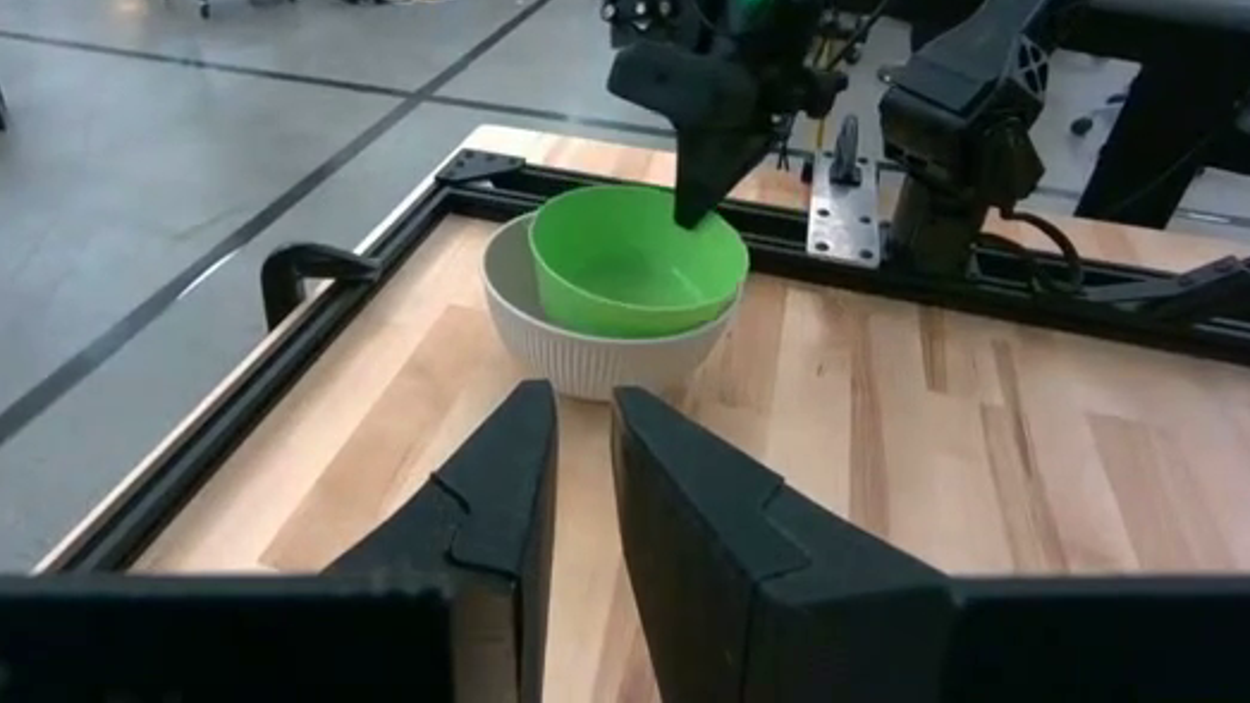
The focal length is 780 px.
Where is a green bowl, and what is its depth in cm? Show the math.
Pixel: (641, 276)
Edges: (536, 261), (746, 261)
Size in pixels = 746 − 536 = 210 px
True size ≈ 11.8 cm
Depth = focal length × true size / size in pixels = 780 × 11.8 / 210 = 43.8 cm
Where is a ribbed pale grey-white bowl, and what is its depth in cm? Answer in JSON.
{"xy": [589, 364], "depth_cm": 40.1}
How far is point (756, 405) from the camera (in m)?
0.457
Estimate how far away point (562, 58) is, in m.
3.399
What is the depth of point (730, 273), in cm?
43.5
